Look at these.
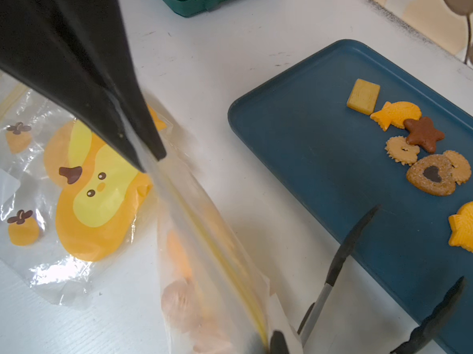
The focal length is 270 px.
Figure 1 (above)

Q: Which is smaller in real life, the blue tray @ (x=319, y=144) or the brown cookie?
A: The brown cookie.
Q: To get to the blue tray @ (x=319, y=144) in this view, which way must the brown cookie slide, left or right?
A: Left.
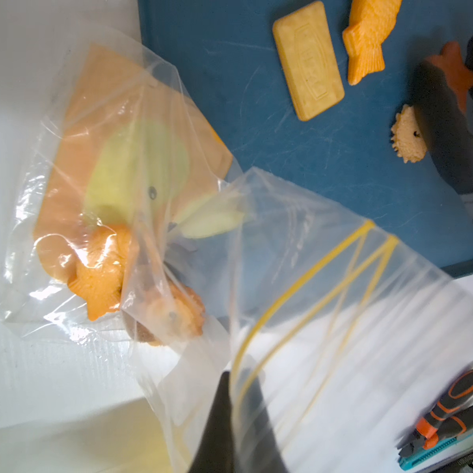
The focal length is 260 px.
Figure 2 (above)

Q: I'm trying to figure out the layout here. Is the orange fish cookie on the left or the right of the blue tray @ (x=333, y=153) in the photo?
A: Left.
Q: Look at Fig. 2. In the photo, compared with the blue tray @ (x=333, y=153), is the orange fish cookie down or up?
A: Down.
